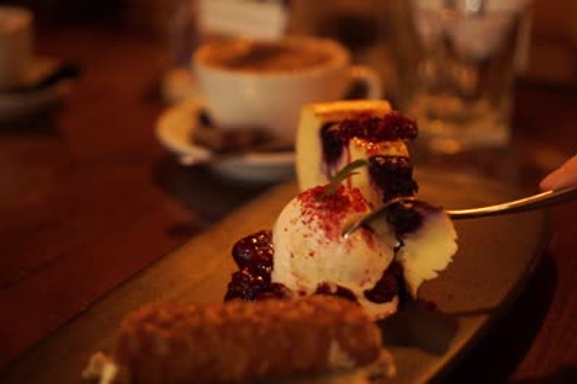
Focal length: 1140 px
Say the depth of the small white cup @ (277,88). 26.8 inches
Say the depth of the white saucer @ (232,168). 26.7 inches
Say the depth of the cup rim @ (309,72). 27.0 inches
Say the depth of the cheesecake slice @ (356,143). 21.3 inches
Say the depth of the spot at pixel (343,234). 19.9 inches
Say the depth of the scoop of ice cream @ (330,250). 19.9 inches
